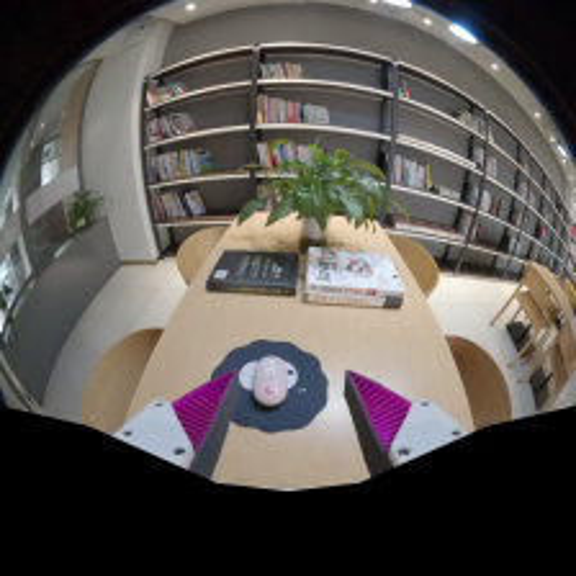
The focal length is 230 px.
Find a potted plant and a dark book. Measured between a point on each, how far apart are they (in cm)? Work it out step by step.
Potted plant: at (312, 204), depth: about 55.6 cm
Dark book: at (237, 271), depth: about 63.0 cm
Gap across the image: about 26.7 cm
Depth gap = 63.0 - 55.6 = 7.4 cm
Distance = sqrt(gap across the image^2 + depth gap^2) = sqrt(26.7^2 + 7.4^2) = 27.7 cm
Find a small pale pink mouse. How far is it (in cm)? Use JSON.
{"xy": [271, 374], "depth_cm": 36.8}
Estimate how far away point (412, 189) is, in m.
1.64
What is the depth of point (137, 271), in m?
2.09
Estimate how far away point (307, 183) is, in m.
0.62
